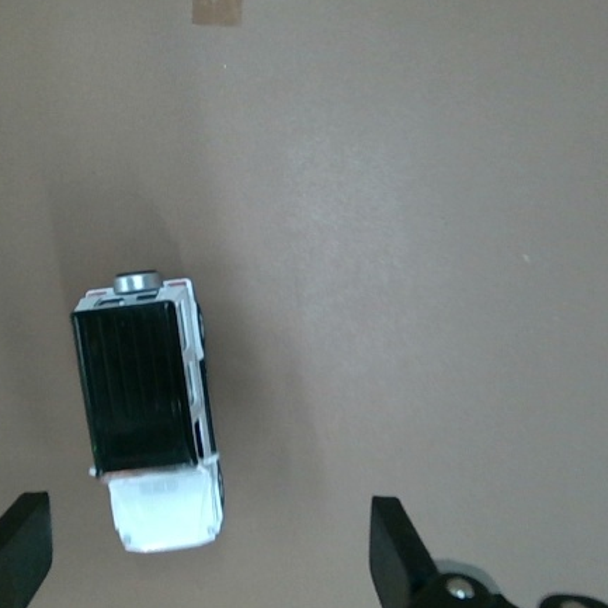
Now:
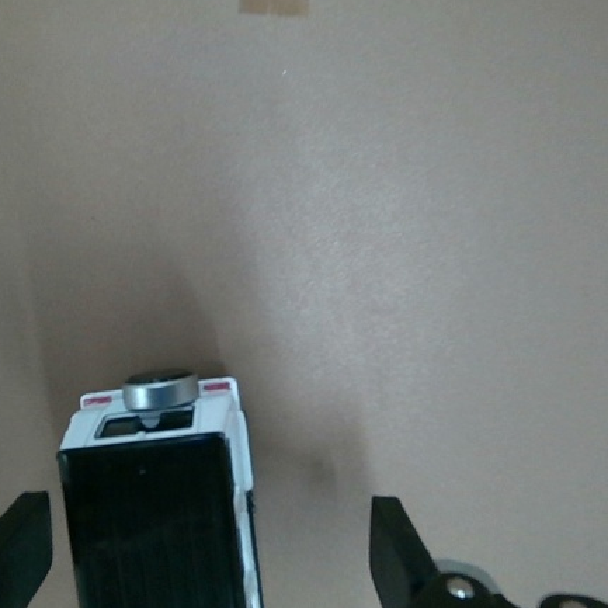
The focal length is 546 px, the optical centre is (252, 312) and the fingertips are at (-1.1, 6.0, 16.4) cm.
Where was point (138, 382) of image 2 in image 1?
[122, 275]
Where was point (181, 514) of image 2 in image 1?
[147, 350]
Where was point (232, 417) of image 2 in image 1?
[184, 298]
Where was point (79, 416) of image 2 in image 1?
[85, 299]
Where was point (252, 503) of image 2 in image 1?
[204, 369]
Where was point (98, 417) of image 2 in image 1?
[97, 298]
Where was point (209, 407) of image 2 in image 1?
[168, 291]
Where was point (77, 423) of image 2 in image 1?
[84, 302]
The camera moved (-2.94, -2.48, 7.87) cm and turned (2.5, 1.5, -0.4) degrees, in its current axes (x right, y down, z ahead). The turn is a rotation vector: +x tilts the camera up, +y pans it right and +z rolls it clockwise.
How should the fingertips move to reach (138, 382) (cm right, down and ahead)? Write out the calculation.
Same point in image 1: (122, 275)
Lens distortion: small
Corrected for the turn = (122, 275) rotated by (-2.5, -1.5, 0.4) degrees = (107, 298)
Disparity in y = 298 - 382 = -84 px
Pixels from centre = 298 - 312 = -14 px
Depth = (focal length × move down - pixels from centre × move ahead) / disparity = (546 × (-2.48) - (-14) × 7.87) / (-84) = (-1354.08 - (-110.18)) / (-84) = -1243.9 / (-84) = 14.8 cm
Right of the camera = (x - centre x) × depth / focal length = (138 - 252) × 14.8 / 546 = -3.1 cm
Down from the camera = (y - centre y) × depth / focal length = (382 - 312) × 14.8 / 546 = 1.9 cm
Offset = (right, down, depth) - fingertips = (-3.1, 1.9, 14.8) - (-1.1, 6.0, 16.4) = (-2.0, -4.1, -1.6) cm
Between the fingers? no
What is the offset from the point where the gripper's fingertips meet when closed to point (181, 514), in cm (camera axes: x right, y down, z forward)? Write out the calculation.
Same point in image 1: (147, 350)
Lens distortion: small
Corrected for the turn = (147, 350) rotated by (-2.5, -1.5, 0.4) degrees = (131, 374)
Disparity in y = 374 - 514 = -140 px
Pixels from centre = 374 - 312 = 62 px
Depth = (focal length × move down - pixels from centre × move ahead) / disparity = (546 × (-2.48) - 62 × 7.87) / (-140) = (-1354.08 - 487.94) / (-140) = -1842.02 / (-140) = 13.2 cm
Right of the camera = (x - centre x) × depth / focal length = (181 - 252) × 13.2 / 546 = -1.7 cm
Down from the camera = (y - centre y) × depth / focal length = (514 - 312) × 13.2 / 546 = 4.9 cm
Offset = (right, down, depth) - fingertips = (-1.7, 4.9, 13.2) - (-1.1, 6.0, 16.4) = (-0.6, -1.1, -3.2) cm
Between the fingers? maybe
